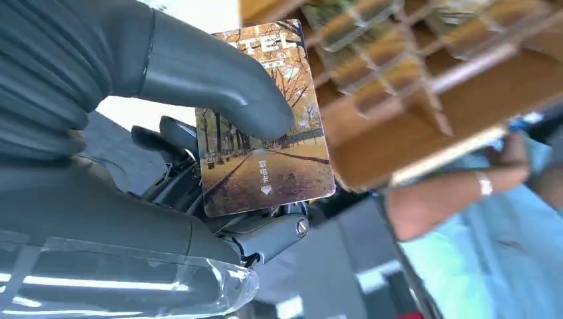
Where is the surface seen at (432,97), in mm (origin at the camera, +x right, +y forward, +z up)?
(124, 234, 53)

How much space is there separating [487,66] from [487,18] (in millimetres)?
83

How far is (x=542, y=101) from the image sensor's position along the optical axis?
0.226 metres

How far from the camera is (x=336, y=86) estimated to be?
9.60 inches

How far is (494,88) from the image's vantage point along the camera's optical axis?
0.830 ft

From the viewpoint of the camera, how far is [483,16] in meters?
0.200

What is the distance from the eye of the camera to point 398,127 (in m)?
0.284

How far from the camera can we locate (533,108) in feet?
0.744

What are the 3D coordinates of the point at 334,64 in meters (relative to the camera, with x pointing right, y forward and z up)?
(0.040, 0.222, 0.075)

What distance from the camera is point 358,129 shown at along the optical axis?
0.989ft

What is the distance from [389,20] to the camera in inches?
8.23

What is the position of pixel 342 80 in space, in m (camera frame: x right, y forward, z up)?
(0.046, 0.217, 0.062)

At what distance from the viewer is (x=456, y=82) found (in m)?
0.275

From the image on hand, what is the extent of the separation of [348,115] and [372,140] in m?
0.035
